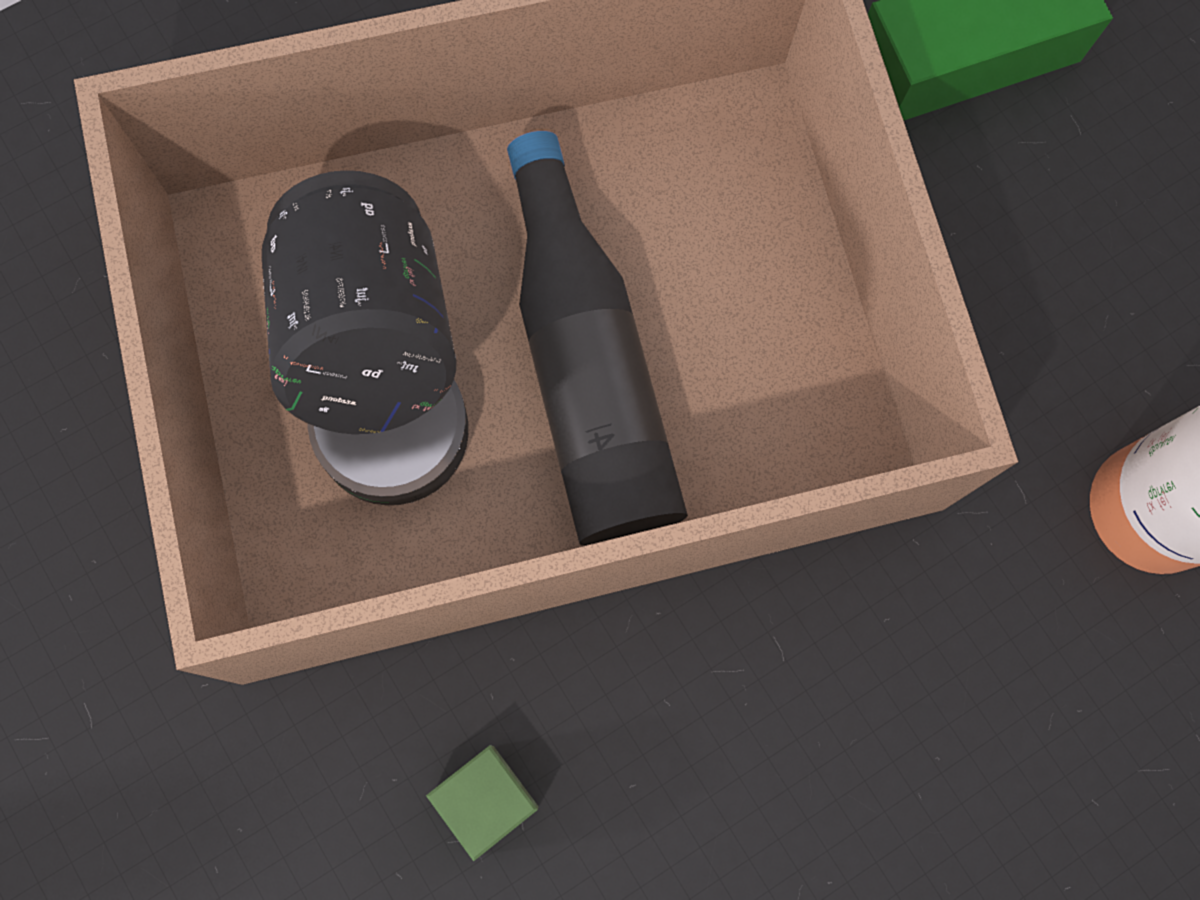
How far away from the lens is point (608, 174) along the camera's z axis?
756mm

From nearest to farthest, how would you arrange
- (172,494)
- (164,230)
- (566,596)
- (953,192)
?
(172,494), (566,596), (164,230), (953,192)

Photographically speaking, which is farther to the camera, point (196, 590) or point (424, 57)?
point (424, 57)

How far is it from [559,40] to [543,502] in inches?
9.98

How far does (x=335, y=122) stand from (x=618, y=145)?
167mm

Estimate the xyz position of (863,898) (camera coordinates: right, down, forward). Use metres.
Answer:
(0.139, 0.236, 0.666)

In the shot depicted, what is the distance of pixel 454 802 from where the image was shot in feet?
2.074

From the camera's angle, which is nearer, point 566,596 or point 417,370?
point 417,370

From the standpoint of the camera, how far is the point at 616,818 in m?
0.671

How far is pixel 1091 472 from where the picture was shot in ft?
2.377

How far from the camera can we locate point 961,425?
2.074ft

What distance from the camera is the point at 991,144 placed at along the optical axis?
77.2 centimetres

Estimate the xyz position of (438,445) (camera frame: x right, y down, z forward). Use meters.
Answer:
(-0.087, -0.002, 0.677)

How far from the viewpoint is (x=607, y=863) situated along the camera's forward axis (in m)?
0.666

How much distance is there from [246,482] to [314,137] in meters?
0.200

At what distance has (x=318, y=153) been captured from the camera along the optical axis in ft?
2.432

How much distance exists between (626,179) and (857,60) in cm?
16.0
